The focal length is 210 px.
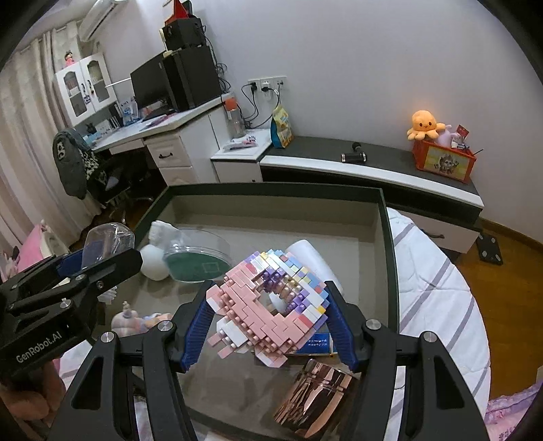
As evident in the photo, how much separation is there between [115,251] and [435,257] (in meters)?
0.31

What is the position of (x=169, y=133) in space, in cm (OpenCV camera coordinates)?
(-48.3, -48.8, 86.7)

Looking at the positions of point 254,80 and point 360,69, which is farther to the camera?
point 254,80

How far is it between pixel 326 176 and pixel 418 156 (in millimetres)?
503

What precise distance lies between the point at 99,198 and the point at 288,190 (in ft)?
5.99

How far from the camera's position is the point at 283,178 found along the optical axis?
101.0cm

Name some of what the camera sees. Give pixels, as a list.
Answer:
- block model [268, 302]

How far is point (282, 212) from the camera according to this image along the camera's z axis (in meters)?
0.25

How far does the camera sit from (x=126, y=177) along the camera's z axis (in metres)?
1.39

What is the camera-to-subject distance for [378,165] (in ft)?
2.75

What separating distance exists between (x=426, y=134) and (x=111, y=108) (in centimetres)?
269.3

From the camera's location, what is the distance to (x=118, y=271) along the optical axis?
10.0 centimetres

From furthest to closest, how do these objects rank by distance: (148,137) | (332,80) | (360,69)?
(148,137)
(332,80)
(360,69)

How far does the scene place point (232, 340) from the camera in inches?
3.21

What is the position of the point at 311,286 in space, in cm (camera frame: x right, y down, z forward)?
(2.1, 2.6, 9.7)

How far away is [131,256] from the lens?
0.372ft

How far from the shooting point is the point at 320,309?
90mm

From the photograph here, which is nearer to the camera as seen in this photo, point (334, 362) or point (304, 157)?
point (334, 362)
